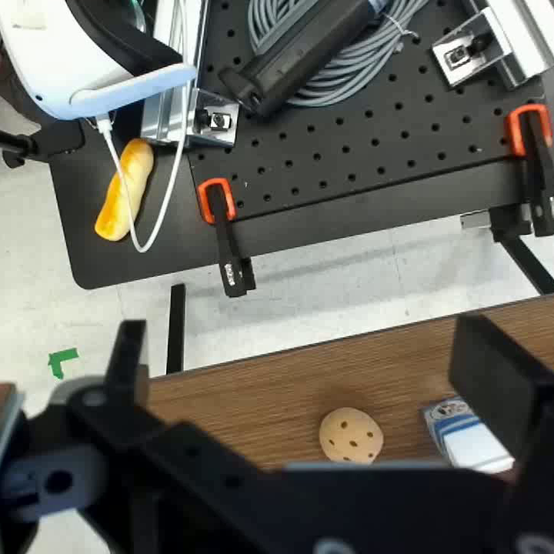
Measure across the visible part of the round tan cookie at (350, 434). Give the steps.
True span ≈ 5.9 cm
Edges: (319, 432), (383, 438)
Span in the image = √((383 − 319)² + (438 − 432)²) = 64 px
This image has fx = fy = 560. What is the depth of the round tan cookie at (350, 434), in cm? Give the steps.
Distance = focal length × true span ÷ span in the image = 560 × 5.9 ÷ 64 = 51.6 cm
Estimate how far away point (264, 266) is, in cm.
131.5
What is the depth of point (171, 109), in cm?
48.8
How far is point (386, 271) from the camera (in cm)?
128.3
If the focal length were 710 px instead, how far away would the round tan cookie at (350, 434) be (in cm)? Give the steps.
Distance = focal length × true span ÷ span in the image = 710 × 5.9 ÷ 64 = 65.5 cm
